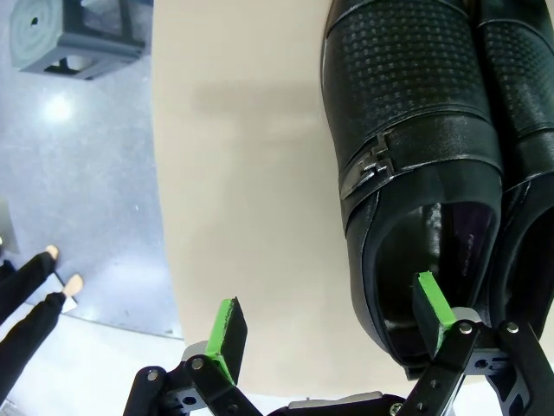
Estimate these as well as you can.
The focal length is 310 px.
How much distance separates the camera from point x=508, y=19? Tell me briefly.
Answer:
Estimated at 5.1 inches.
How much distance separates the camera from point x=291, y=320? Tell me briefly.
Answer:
Estimated at 10.1 inches.
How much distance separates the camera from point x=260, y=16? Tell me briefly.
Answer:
Estimated at 6.9 inches.
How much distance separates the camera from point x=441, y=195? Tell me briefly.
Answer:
Estimated at 4.4 inches.
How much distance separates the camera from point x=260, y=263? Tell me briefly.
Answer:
Estimated at 9.4 inches.
